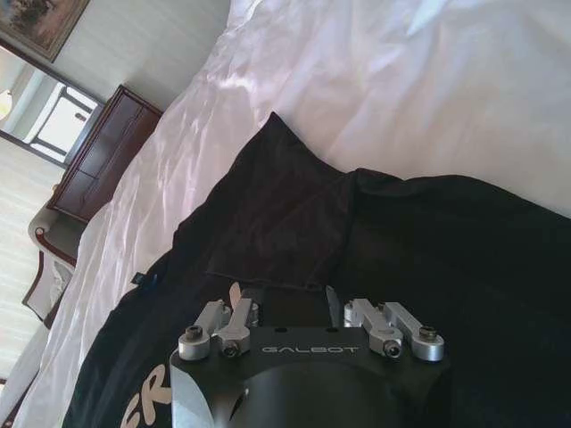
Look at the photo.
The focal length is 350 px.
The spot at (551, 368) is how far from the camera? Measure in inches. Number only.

5.1

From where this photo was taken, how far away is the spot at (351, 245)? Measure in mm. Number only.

231

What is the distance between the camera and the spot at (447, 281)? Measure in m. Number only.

0.174

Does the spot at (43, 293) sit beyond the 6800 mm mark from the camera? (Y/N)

N

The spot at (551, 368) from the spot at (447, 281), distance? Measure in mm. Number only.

53

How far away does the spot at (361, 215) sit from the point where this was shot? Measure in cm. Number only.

23.6

